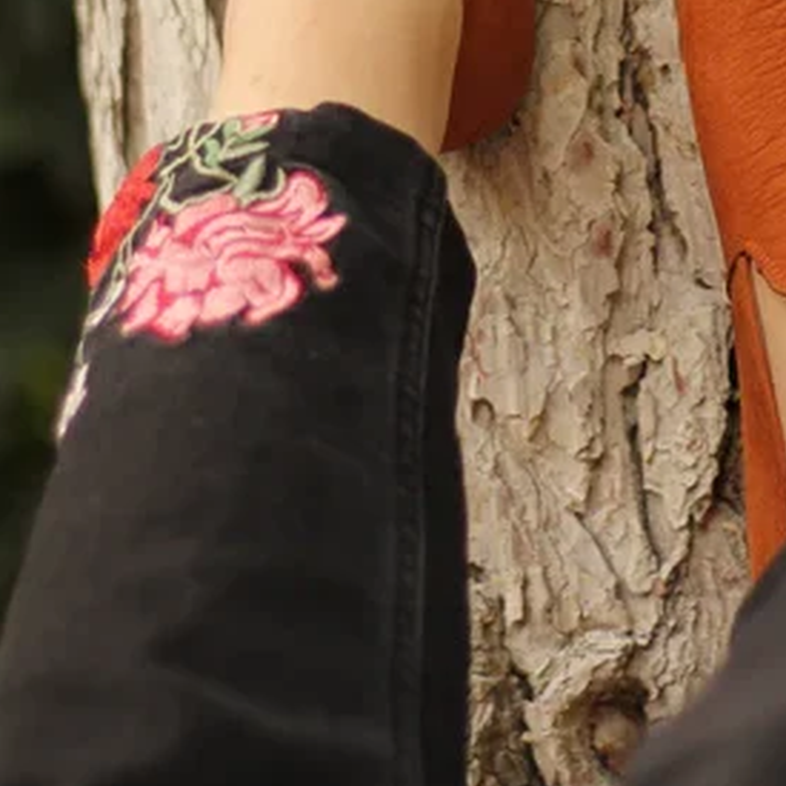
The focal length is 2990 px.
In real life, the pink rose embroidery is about 5.4 centimeters long.
